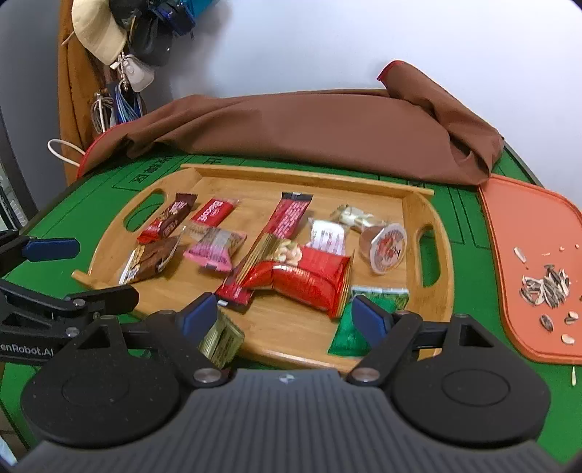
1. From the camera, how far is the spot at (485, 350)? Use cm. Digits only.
5.5
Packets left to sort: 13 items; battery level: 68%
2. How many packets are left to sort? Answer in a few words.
13 items
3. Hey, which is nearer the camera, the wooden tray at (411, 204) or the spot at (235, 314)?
spot at (235, 314)
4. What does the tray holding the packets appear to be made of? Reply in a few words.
Light-coloured wood
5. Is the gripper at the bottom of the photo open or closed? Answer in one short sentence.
The gripper is open.
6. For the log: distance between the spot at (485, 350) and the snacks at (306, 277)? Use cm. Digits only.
15.5
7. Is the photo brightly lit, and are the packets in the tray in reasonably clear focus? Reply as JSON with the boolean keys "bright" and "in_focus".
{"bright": true, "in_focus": true}
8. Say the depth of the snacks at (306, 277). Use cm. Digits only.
20.5
